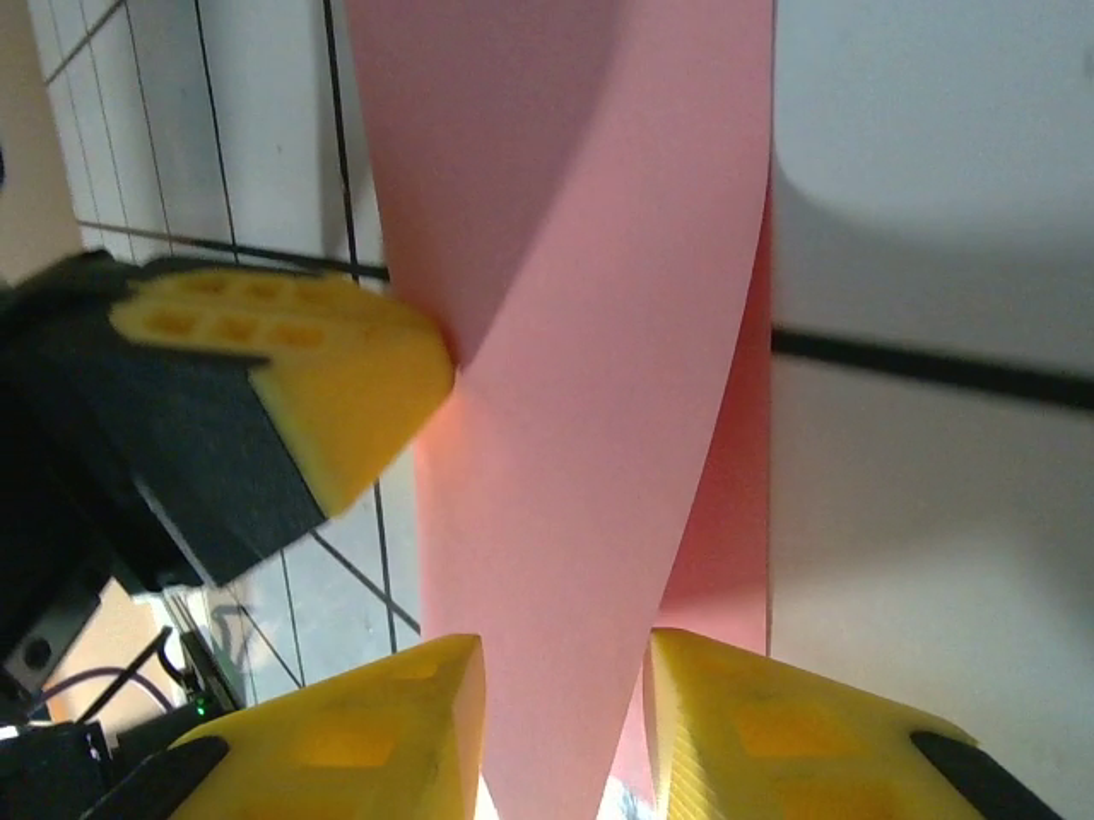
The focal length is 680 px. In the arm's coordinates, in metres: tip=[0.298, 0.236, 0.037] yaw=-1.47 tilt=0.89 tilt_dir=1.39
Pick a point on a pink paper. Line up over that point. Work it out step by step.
Pink paper: at (571, 149)
Spot straight below the gripper: (684, 602)
Error right in the image ≈ -0.022 m
Error up in the image ≈ 0.071 m
Image right, in the arm's axes = (cos(yaw), sin(yaw)) = (cos(-1.47), sin(-1.47)) = (0.101, -0.995)
Image up, in the arm's axes = (-sin(yaw), cos(yaw)) = (0.995, 0.101)
Move = error right × image right + error up × image up = -0.022 × (0.101, -0.995) + 0.071 × (0.995, 0.101) = (0.068, 0.029) m
Target = tip + move = (0.298, 0.236) + (0.068, 0.029) = (0.366, 0.265) m
Length of the move = √(0.068² + 0.029²) = 0.074 m
Already lined up (within 0.02 m)? 0.074 ≥ 0.02, so no
